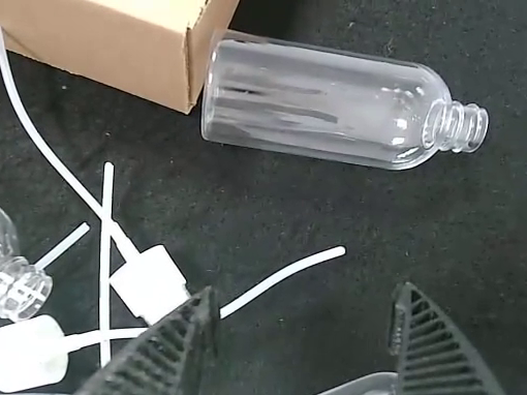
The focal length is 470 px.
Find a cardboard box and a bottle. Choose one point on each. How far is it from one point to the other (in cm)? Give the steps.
Cardboard box: pixel (141, 47), depth ≈ 16.6 cm
Bottle: pixel (295, 98), depth ≈ 17.2 cm
Offset in the image plane ≈ 5.7 cm
Depth offset = 17.2 - 16.6 = 0.6 cm
Total distance = sqrt(offset in the image plane^2 + depth offset^2) = sqrt(5.7^2 + 0.6^2) = 5.7 cm
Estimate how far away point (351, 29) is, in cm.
22.8
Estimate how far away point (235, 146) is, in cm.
20.5
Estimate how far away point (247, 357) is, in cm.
18.2
